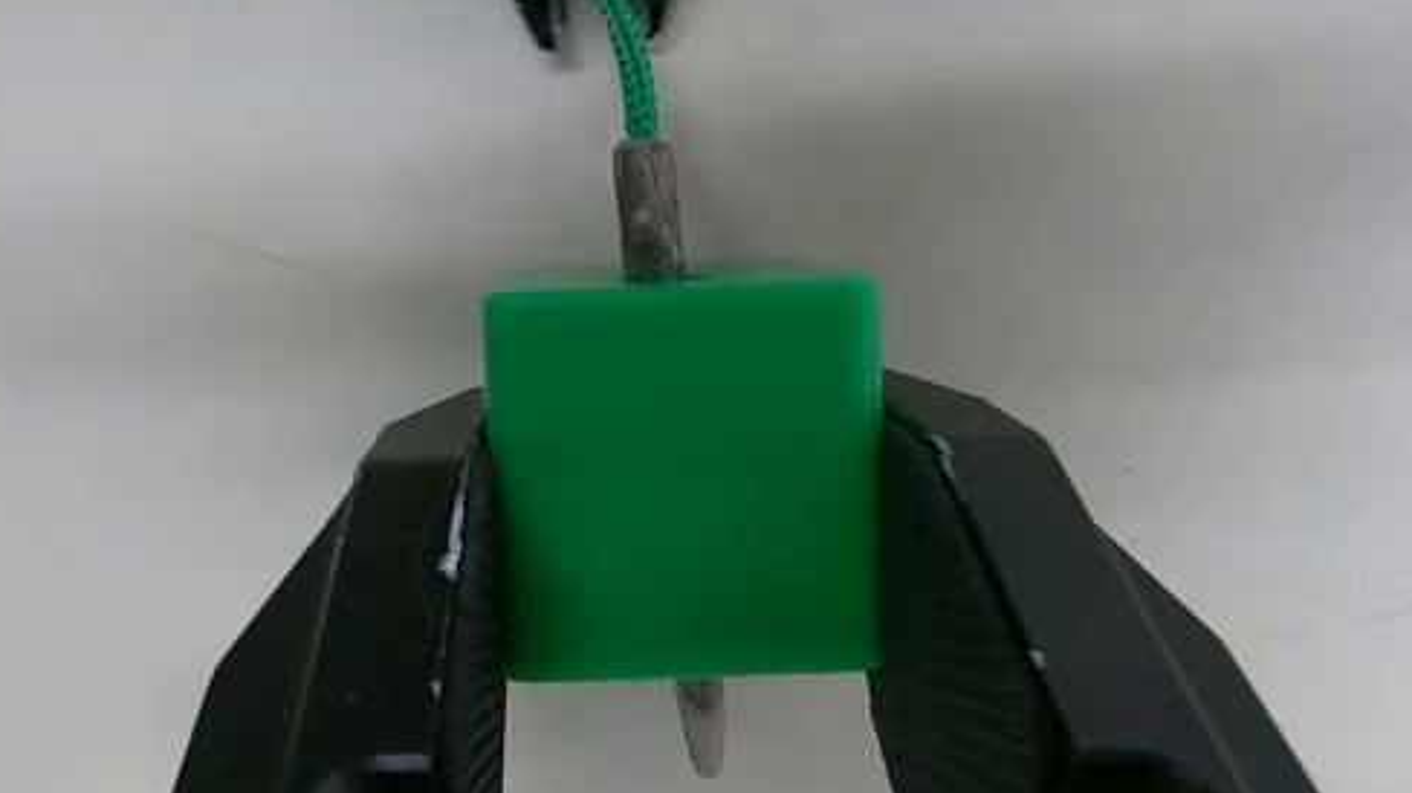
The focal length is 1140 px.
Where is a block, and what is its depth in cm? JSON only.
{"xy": [687, 432], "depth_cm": 7.9}
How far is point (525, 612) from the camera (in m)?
0.08
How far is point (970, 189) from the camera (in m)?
0.10
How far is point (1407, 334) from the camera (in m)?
0.10
